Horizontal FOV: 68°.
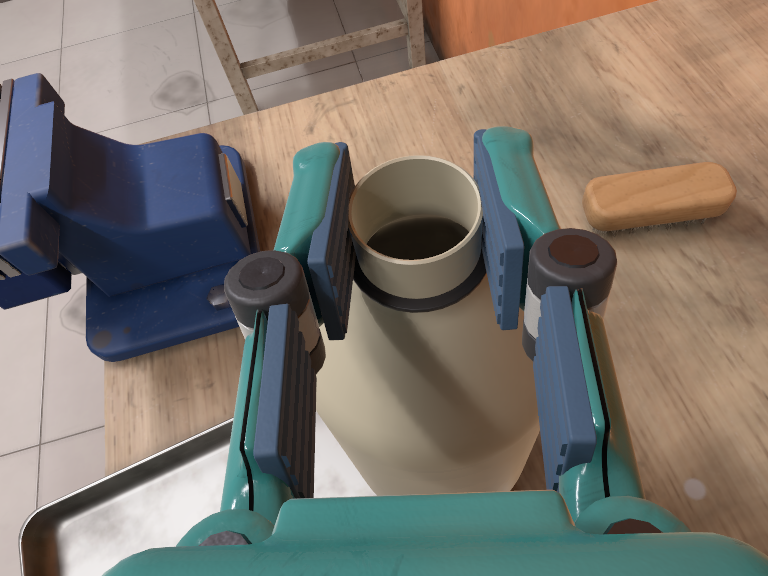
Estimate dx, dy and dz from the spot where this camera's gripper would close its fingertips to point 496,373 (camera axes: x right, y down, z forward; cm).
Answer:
(2.3, 4.2, 2.0)

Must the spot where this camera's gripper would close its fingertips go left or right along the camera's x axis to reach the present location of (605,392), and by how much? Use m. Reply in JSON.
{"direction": "right", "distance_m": 0.027}

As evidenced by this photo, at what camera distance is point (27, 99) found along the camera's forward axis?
0.36m

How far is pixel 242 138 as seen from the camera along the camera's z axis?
0.49 meters

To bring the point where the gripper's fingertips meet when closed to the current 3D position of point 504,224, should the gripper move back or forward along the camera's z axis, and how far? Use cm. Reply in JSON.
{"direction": "back", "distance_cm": 2.6}

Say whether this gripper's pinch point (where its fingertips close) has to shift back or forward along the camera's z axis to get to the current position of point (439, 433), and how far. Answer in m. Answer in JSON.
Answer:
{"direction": "forward", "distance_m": 0.023}

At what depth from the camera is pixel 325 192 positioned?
0.12 metres

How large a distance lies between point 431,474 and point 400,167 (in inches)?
3.71

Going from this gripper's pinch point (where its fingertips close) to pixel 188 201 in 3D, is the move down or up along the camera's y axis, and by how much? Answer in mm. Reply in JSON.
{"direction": "up", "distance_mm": 38}

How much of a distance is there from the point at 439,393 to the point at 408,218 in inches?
2.59

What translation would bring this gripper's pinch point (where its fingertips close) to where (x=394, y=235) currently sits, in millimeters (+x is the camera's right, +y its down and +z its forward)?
(-3, -2, 80)

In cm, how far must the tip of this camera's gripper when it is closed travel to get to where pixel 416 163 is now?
1.4

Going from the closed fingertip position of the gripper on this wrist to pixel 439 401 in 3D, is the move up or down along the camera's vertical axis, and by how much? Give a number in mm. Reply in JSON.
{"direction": "down", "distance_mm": 49}

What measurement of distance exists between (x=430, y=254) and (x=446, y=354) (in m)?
0.09

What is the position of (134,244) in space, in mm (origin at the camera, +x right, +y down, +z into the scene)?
(-162, -28, 367)

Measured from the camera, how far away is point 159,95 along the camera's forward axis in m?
1.89

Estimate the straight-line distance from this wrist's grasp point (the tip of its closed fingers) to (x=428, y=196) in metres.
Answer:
0.02

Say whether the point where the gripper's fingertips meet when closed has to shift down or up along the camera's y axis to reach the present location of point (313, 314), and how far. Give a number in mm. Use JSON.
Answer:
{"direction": "down", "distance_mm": 23}

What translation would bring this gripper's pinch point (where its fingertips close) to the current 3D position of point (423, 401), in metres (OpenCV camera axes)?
(0.003, 0.049, 0.019)

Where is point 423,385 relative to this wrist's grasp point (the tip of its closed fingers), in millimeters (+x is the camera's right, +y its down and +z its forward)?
(3, 44, 17)
